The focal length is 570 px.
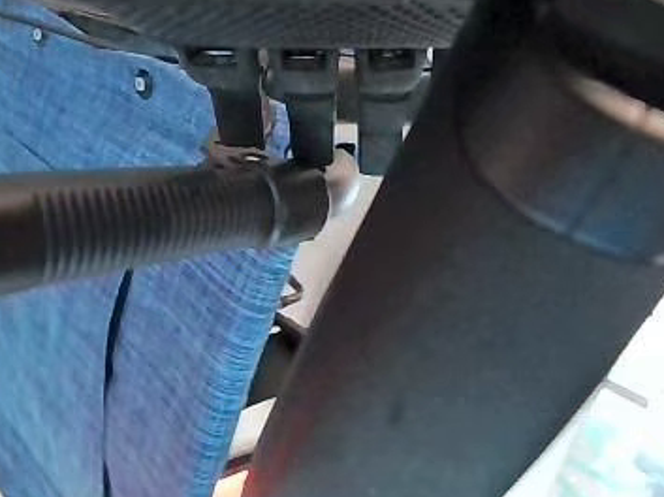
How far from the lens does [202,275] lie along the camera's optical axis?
29.4 cm

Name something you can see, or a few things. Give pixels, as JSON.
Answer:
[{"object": "ribbed grip", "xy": [70, 226]}]

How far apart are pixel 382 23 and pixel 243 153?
0.110 metres

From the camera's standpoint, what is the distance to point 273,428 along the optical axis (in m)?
0.081

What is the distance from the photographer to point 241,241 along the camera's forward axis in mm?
173

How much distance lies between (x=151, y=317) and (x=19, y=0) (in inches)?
10.46

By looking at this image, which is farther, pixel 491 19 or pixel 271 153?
pixel 271 153

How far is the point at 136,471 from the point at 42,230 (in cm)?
26.3

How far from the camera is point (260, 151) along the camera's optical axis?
183mm

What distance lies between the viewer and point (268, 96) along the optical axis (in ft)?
0.496

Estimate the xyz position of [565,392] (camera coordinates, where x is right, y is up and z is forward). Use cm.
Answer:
(2.6, -1.6, 6.4)

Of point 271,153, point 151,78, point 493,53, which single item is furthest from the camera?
point 151,78

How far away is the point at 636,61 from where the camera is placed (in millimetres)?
52

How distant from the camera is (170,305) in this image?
31.4cm

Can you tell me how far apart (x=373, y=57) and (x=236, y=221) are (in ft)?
0.224

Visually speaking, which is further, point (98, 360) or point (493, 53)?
point (98, 360)

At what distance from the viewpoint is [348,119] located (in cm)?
19.2

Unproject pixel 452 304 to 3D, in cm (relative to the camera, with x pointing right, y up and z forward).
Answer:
(1.3, -0.6, 6.1)
